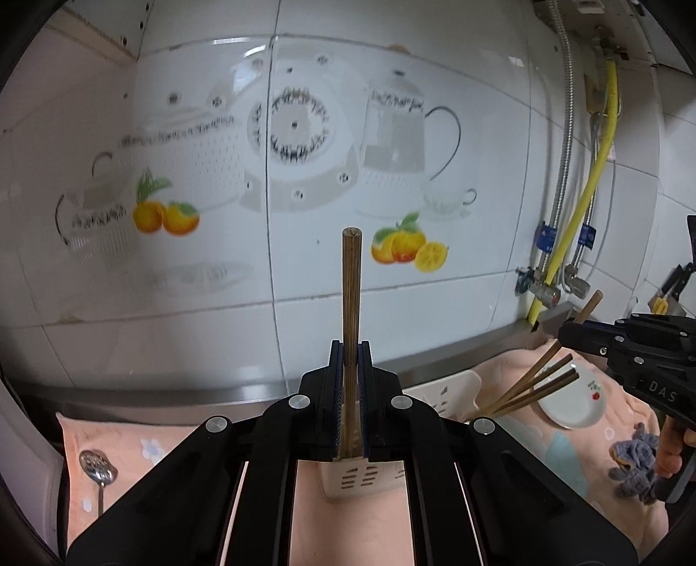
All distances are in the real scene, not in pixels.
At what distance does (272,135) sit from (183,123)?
0.08 meters

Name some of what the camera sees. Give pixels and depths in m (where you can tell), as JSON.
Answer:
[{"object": "slotted spoon", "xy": [98, 466]}, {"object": "peach towel", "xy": [129, 464]}, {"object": "white utensil holder", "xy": [366, 479], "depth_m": 0.224}]

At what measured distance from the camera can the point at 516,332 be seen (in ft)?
1.34

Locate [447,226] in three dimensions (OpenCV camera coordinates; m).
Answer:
(0.109, -0.062, 0.283)

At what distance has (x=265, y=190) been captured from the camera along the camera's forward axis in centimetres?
20.6

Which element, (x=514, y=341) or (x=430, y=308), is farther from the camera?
(x=514, y=341)

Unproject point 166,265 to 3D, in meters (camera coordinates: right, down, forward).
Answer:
(-0.166, -0.015, 0.200)

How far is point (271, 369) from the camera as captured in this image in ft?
0.95

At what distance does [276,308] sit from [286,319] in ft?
0.05

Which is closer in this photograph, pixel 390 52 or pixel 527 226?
pixel 390 52

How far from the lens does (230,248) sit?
0.712 ft

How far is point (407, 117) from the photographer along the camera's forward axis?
21.5cm

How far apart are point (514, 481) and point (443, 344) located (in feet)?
1.12

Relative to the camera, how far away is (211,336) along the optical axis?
0.809ft

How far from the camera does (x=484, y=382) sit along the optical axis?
0.40 m

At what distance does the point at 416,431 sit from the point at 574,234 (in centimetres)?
45.7

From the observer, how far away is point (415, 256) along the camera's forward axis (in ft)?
0.94

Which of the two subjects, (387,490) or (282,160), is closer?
(282,160)
